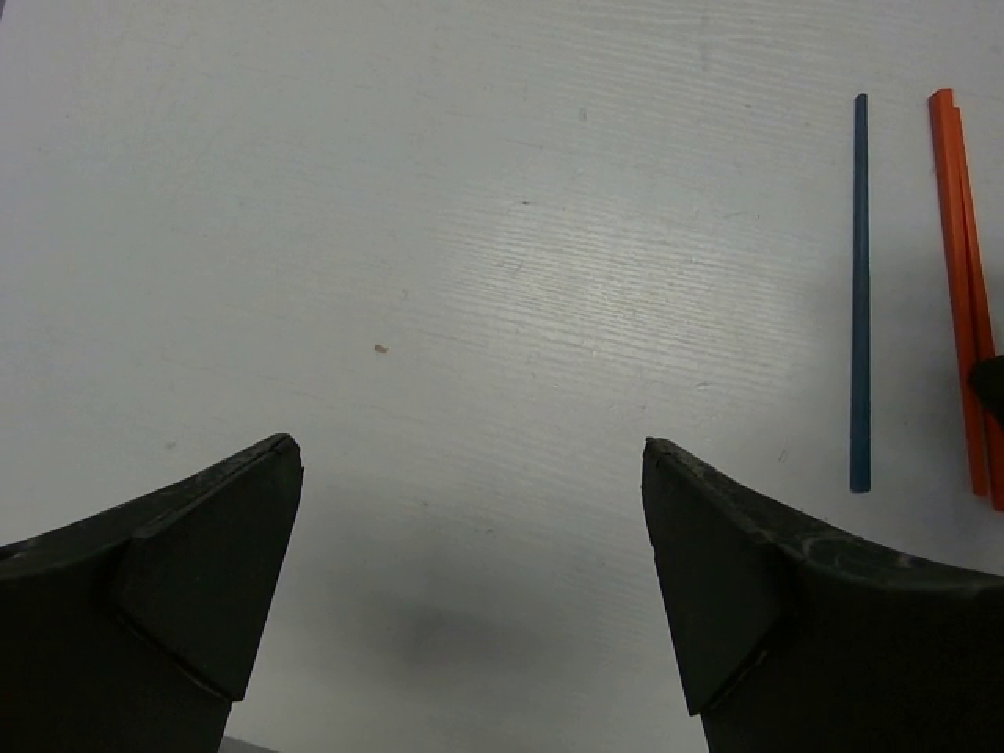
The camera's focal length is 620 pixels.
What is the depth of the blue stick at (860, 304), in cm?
29.2
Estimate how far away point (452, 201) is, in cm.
30.8
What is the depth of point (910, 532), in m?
0.282
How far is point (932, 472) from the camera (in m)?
0.282
